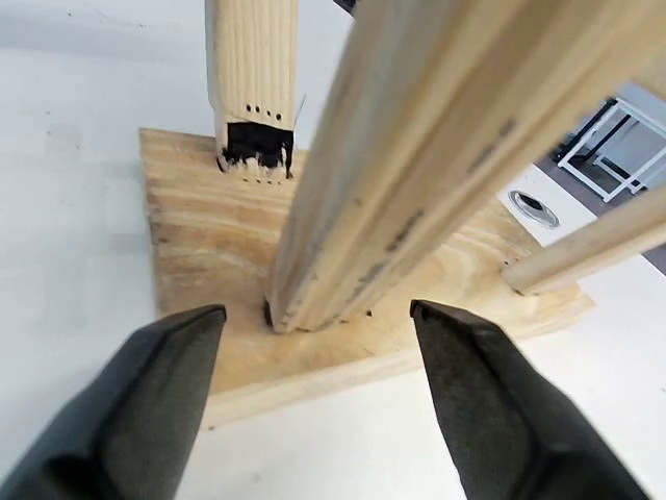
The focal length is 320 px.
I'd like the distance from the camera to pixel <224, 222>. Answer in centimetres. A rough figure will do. 15 cm
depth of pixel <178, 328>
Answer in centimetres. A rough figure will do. 7 cm
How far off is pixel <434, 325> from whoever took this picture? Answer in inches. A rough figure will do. 3 in
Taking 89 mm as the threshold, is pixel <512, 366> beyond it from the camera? no
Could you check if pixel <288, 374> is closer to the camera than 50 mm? no
